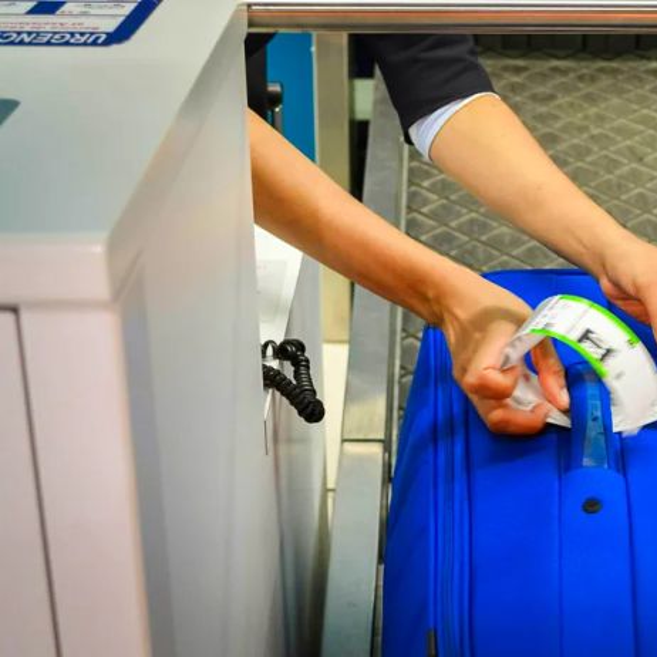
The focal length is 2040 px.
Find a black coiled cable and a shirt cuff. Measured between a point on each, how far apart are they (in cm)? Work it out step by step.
Black coiled cable: at (299, 383), depth: about 176.2 cm
Shirt cuff: at (437, 123), depth: about 207.9 cm
Gap in the image plane: about 27.9 cm
Depth gap = 207.9 - 176.2 = 31.7 cm
Distance = sqrt(gap in the image plane^2 + depth gap^2) = sqrt(27.9^2 + 31.7^2) = 42.2 cm
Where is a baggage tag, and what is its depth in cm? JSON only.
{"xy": [639, 366], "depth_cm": 171.0}
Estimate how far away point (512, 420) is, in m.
1.76
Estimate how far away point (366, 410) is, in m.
2.25
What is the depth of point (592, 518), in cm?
166.2
